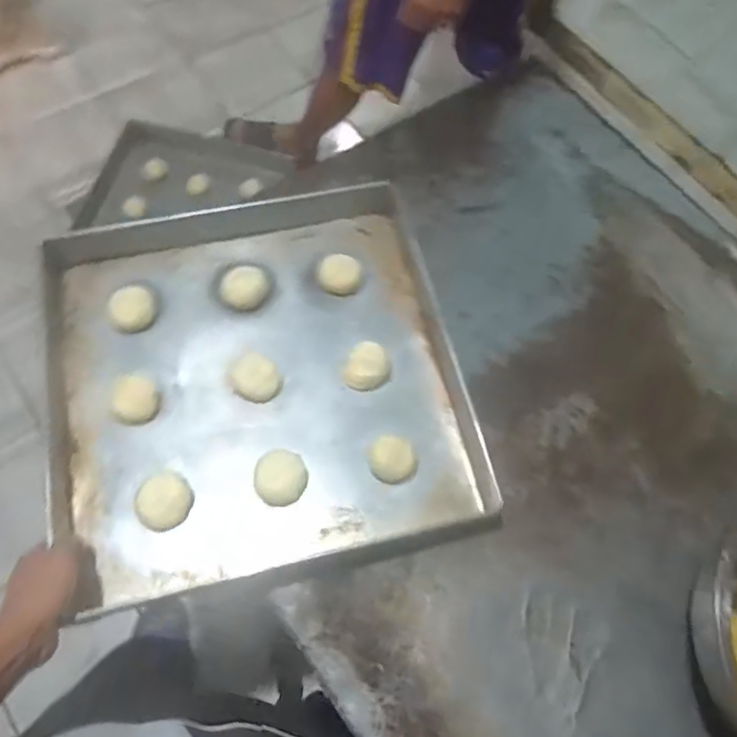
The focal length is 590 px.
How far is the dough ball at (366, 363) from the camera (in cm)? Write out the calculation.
Endpoints: (366, 340), (366, 391)
Actual size ~ 6.4 cm
Size in the image = 391 - 340 = 51 px
Depth = focal length * actual size / size in the image = 590 * 6.4 / 51 = 74.0 cm
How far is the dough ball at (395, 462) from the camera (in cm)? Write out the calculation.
Endpoints: (392, 435), (392, 484)
Actual size ~ 5.8 cm
Size in the image = 484 - 435 = 49 px
Depth = focal length * actual size / size in the image = 590 * 5.8 / 49 = 69.8 cm
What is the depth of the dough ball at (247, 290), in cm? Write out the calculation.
Endpoints: (217, 288), (270, 288)
Actual size ~ 6.9 cm
Size in the image = 270 - 217 = 53 px
Depth = focal length * actual size / size in the image = 590 * 6.9 / 53 = 76.8 cm
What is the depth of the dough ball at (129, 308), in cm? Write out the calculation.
Endpoints: (107, 308), (157, 308)
Actual size ~ 6.4 cm
Size in the image = 157 - 107 = 50 px
Depth = focal length * actual size / size in the image = 590 * 6.4 / 50 = 75.5 cm
